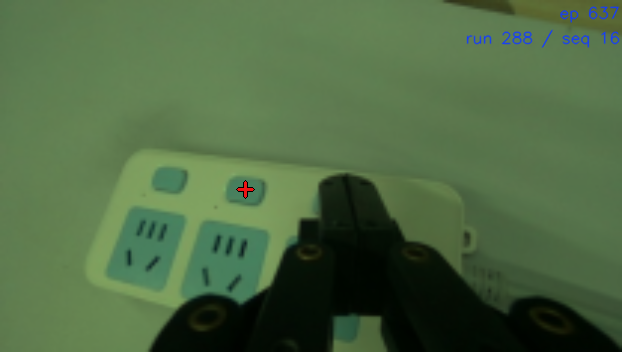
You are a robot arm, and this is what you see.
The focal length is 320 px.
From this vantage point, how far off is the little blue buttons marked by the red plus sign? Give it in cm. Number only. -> 14
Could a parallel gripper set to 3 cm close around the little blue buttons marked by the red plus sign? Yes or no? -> yes
